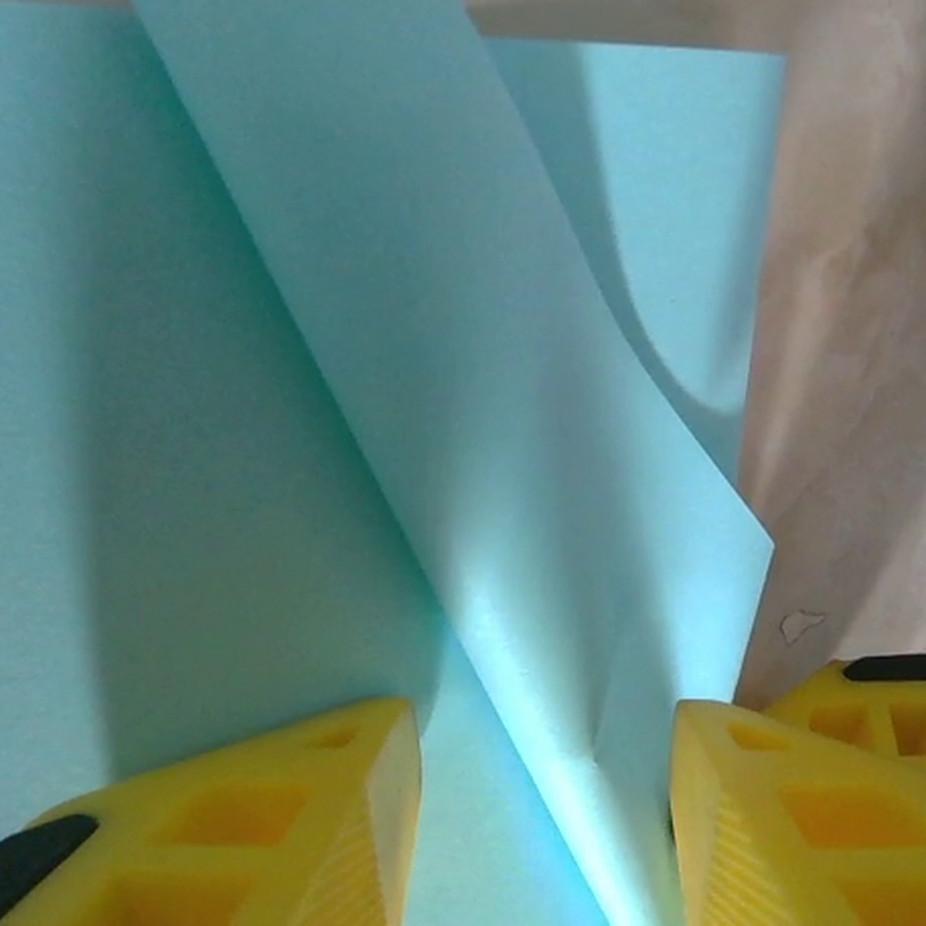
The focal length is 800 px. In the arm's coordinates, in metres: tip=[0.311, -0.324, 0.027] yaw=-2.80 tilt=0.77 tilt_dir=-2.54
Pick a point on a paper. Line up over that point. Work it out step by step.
Paper: pixel (592, 556)
Where the gripper would land: (536, 733)
Error right in the image ≈ 0.009 m
Error up in the image ≈ 0.020 m
Image right, in the arm's axes = (cos(yaw), sin(yaw)) = (cos(-2.80), sin(-2.80)) = (-0.942, -0.335)
Image up, in the arm's axes = (-sin(yaw), cos(yaw)) = (0.335, -0.942)
Move = error right * image right + error up * image up = 0.009 * (-0.942, -0.335) + 0.020 * (0.335, -0.942) = (-0.002, -0.022) m
New position = tip + move = (0.311, -0.324) + (-0.002, -0.022) = (0.309, -0.346) m
Distance to move = sqrt((-0.002)^2 + (-0.022)^2) = 0.022 m
Lined up already (within 0.02 m)? 0.022 >= 0.02, so no
